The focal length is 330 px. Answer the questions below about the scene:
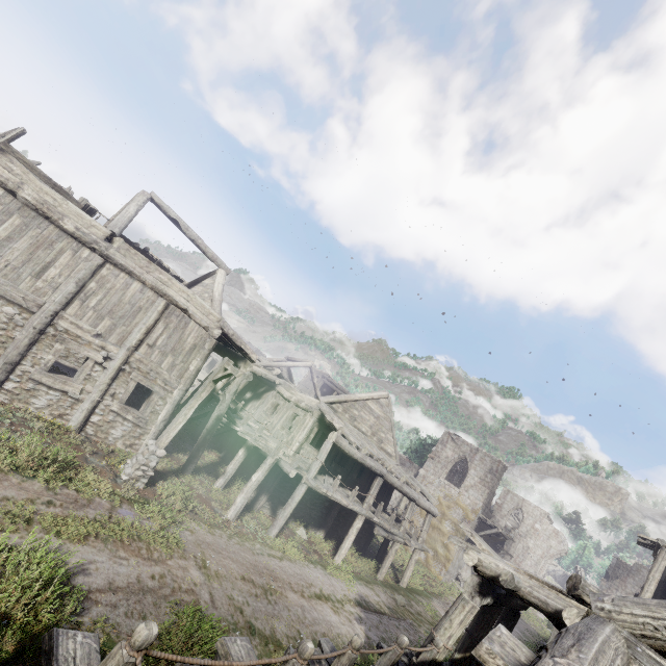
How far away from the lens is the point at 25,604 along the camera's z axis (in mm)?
4836

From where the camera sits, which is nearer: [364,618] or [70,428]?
[70,428]

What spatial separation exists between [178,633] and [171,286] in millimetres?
9990

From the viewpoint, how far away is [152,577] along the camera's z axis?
7.35 metres

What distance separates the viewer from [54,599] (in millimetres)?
5375

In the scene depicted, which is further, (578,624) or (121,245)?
(121,245)

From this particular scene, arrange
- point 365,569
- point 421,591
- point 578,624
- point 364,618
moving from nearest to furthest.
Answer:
point 578,624, point 364,618, point 365,569, point 421,591

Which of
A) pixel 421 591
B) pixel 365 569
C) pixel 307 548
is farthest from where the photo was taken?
pixel 421 591

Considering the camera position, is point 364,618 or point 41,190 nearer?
point 41,190

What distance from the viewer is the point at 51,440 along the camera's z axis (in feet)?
31.6

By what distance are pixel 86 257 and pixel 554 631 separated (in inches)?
1128

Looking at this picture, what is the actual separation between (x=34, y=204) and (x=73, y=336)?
3.97m

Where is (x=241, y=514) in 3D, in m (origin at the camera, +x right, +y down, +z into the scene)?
(-3.83, 7.65, 14.02)

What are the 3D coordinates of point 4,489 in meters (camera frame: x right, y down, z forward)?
(-6.67, 3.18, 6.77)

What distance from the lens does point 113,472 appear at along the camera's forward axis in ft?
33.9

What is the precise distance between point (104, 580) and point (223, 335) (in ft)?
29.8

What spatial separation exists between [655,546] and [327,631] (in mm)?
21913

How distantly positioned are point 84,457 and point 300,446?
9.25 m

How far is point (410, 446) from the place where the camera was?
40219 mm

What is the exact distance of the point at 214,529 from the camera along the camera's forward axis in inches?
444

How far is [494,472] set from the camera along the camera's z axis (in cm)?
2978

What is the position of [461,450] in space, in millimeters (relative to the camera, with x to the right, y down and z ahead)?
(12422, 11316, 32188)

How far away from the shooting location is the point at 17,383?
991cm
